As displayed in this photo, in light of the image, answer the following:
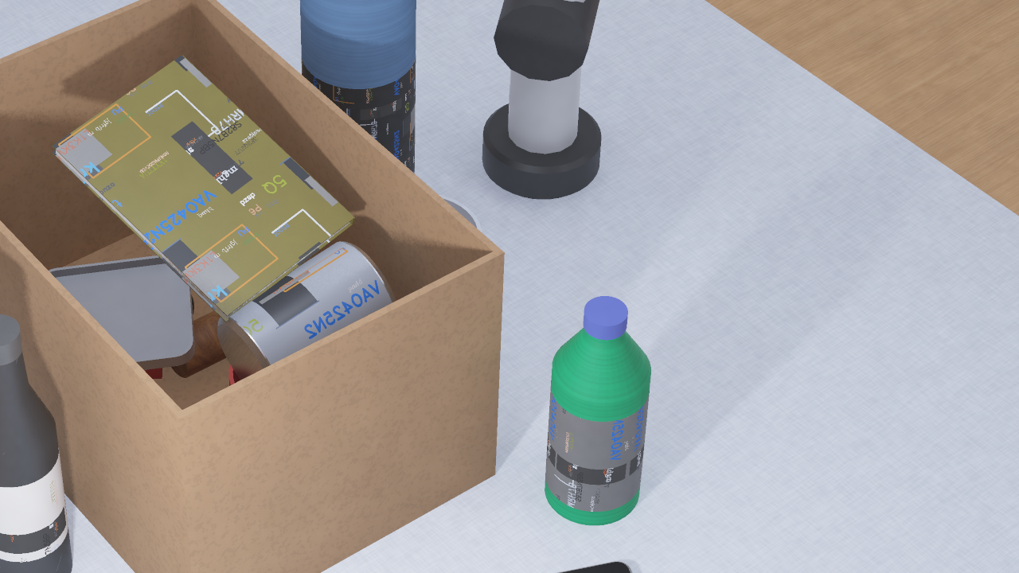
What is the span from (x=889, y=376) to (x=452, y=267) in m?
0.39

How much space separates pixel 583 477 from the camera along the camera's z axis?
1.88 meters

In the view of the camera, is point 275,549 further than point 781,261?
No

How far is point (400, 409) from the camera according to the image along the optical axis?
1817mm

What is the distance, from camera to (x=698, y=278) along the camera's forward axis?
210.3cm

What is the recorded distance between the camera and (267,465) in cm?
175.7

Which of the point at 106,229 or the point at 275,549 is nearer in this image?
the point at 275,549

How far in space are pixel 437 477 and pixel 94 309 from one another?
0.987ft

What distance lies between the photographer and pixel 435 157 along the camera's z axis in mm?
2199

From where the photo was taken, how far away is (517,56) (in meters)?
2.08

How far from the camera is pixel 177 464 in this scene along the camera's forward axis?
5.599 ft

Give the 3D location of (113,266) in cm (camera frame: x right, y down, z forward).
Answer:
(-29.9, -1.5, 200.8)

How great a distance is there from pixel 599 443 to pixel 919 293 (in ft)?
1.23

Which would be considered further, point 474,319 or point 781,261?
point 781,261

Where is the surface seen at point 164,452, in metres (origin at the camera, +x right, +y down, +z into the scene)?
(-0.223, 0.107, 1.716)

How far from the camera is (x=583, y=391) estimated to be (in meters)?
1.82

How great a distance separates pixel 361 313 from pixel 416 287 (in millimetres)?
67
